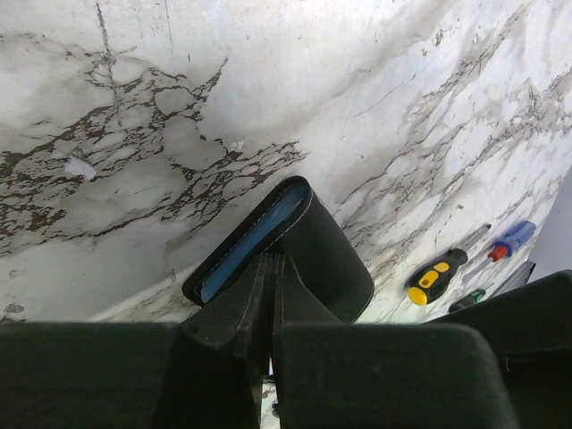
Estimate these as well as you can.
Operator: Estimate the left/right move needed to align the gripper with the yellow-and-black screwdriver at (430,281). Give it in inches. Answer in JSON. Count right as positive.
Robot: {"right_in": 5.1}
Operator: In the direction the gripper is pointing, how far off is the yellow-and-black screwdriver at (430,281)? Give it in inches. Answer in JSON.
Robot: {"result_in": 2.8}
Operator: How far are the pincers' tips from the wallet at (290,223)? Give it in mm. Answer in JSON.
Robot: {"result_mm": 18}
